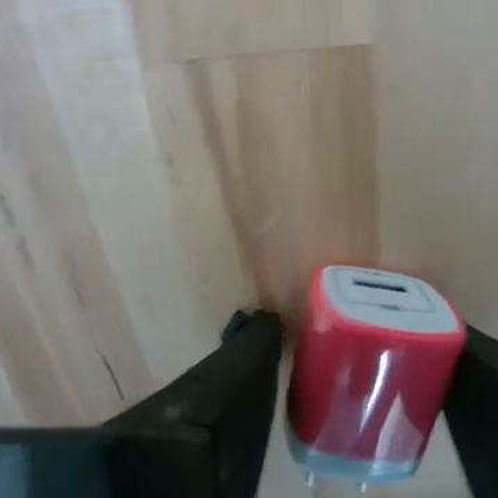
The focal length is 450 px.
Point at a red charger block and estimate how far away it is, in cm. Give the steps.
Position in the image: (383, 338)
Edge pixels: (293, 359), (445, 396)
Size in the image = sqrt((445 - 293)**2 + (396 - 359)**2) = 156 px
Physical size ~ 3.0 cm
Depth = focal length * physical size / size in the image = 450 * 3.0 / 156 = 8.7 cm
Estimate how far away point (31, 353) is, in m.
0.10
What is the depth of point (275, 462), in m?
0.12
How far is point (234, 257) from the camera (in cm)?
9.8
